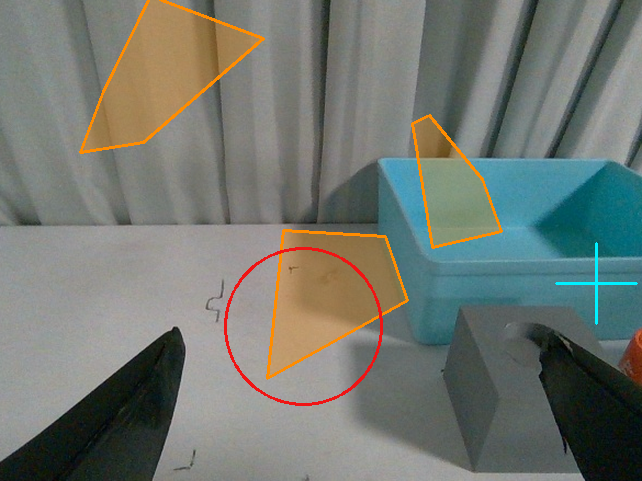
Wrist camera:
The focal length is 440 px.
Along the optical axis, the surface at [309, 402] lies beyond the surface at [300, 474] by 5.5 cm.
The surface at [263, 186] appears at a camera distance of 57.6 cm.
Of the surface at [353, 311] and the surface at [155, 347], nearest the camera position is the surface at [155, 347].
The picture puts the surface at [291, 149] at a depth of 55.0 cm.
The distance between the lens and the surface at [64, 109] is 50.8 cm.
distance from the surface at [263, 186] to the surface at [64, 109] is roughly 25.1 cm
